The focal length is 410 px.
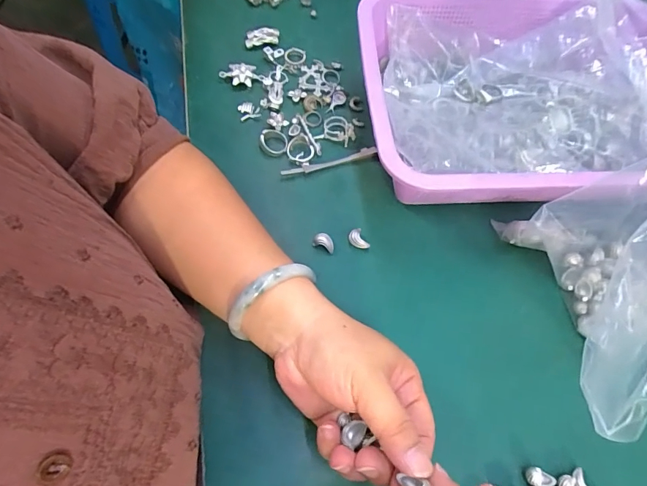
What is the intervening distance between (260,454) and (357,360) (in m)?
0.12

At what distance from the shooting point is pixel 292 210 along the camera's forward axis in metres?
0.37

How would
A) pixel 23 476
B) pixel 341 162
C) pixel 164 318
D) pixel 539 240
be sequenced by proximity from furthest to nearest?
pixel 341 162
pixel 539 240
pixel 164 318
pixel 23 476

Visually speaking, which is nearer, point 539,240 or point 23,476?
point 23,476

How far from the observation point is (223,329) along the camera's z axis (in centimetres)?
31.3

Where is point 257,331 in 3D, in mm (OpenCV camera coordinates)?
(-43, 58, 265)

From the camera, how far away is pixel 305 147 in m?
0.39

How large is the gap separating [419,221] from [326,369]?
0.19m

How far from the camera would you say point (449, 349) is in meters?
0.33

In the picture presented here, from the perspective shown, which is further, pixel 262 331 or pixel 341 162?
pixel 341 162

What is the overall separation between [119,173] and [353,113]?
0.24 m

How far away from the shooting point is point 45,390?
0.570ft

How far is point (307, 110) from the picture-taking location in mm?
411

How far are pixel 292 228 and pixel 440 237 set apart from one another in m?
0.14

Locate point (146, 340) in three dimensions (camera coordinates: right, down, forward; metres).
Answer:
(-0.097, 0.053, 0.221)

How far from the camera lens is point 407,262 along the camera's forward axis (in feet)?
1.17

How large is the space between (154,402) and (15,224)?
0.11 metres

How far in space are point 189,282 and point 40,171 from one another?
118mm

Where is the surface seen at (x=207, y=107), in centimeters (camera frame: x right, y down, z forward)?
(-11.5, -13.4, 40.2)

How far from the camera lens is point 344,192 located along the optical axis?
381 millimetres

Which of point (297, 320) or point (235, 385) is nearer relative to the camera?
point (297, 320)

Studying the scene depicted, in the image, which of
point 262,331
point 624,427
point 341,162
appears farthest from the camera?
point 341,162

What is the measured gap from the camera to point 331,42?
45.7 cm
